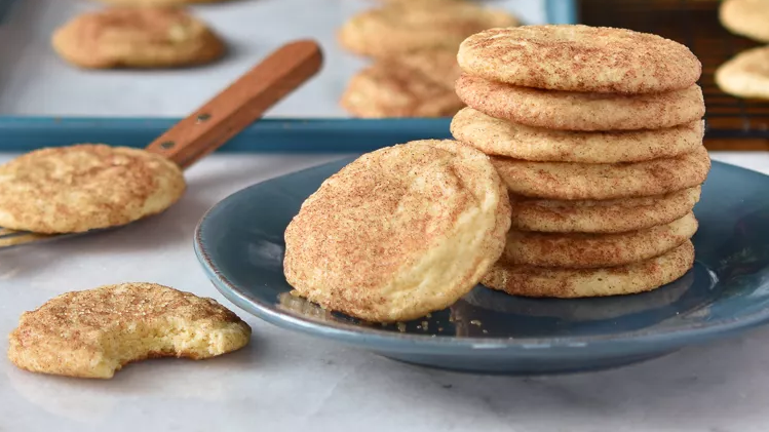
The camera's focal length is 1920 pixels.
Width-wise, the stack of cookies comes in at 8.0 centimetres.
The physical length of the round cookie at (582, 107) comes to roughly 6.9 centimetres.
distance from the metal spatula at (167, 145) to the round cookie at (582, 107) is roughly 20.6 centimetres
